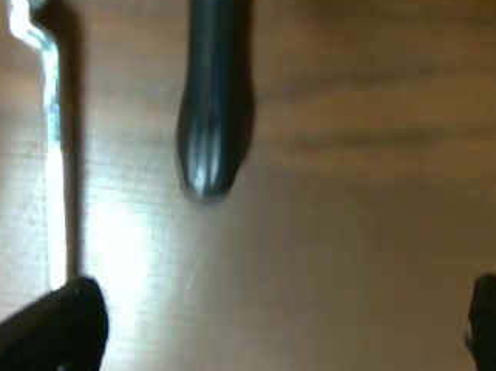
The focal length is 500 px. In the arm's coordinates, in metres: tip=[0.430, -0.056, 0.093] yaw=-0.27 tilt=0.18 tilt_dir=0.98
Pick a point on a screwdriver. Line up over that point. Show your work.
Screwdriver: at (209, 129)
Going straight down, the gripper lands at: (263, 154)
Offset right in the image ≈ -0.019 m
Offset up in the image ≈ 0.016 m
Image right, in the arm's axes = (cos(yaw), sin(yaw)) = (cos(-0.27), sin(-0.27)) = (0.964, -0.267)
Image up, in the arm's axes = (-sin(yaw), cos(yaw)) = (0.267, 0.964)
Move = offset right × image right + offset up × image up = -0.019 × (0.964, -0.267) + 0.016 × (0.267, 0.964) = (-0.014, 0.020) m
New position = tip + move = (0.430, -0.056) + (-0.014, 0.020) = (0.416, -0.036) m
Length of the move = √((-0.014)² + 0.020²) = 0.024 m
Lined up before moving (within 0.02 m)? 0.024 ≥ 0.02, so no
